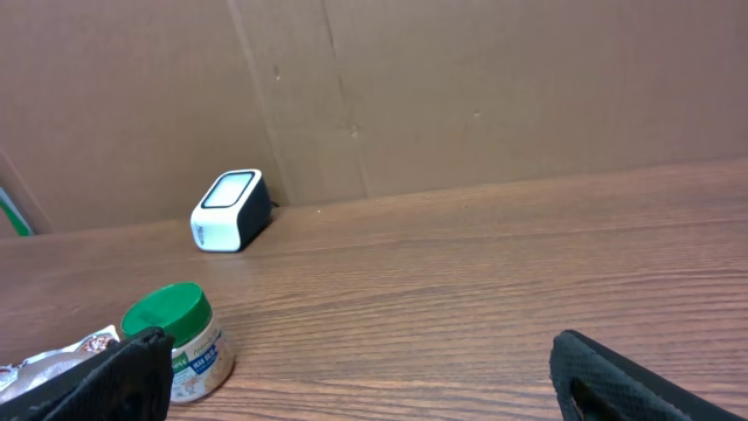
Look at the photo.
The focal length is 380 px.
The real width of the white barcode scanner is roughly 116 millimeters.
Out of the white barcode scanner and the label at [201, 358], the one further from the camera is the white barcode scanner.
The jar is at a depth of 313 millimeters.
